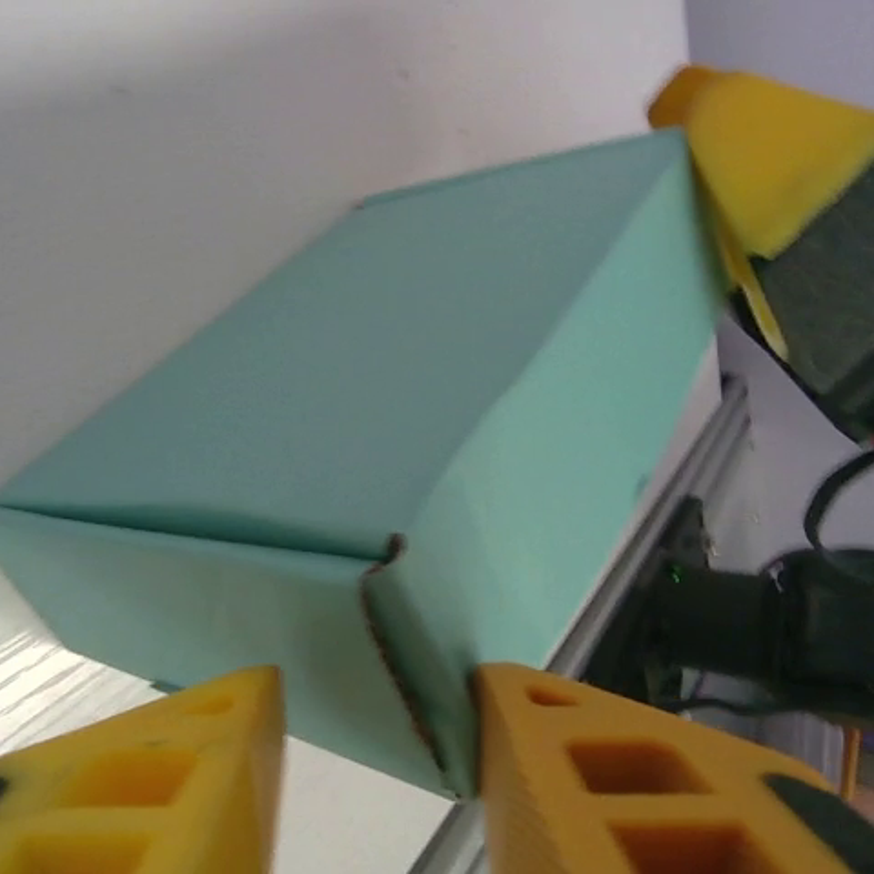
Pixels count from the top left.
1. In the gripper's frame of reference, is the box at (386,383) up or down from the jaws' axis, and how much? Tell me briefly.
3.3 centimetres up.
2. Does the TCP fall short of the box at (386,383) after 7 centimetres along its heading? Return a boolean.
false
